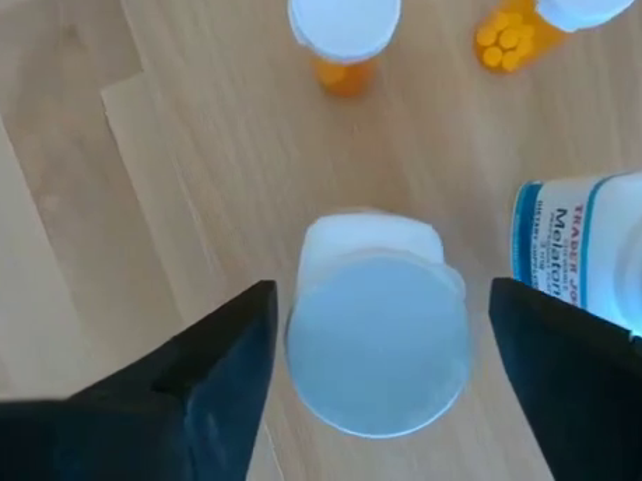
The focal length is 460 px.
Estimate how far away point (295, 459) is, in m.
0.17
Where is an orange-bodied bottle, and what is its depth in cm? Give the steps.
Pixel: (344, 10)
Edges: (295, 37), (392, 37)
Apparent span = 392 - 295 = 97 px
True span ≈ 2.3 cm
Depth = focal length * true span / apparent span = 460 * 2.3 / 97 = 10.9 cm
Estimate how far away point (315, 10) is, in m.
0.10
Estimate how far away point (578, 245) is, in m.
0.12
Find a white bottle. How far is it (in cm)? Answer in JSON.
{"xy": [378, 333], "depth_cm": 8.2}
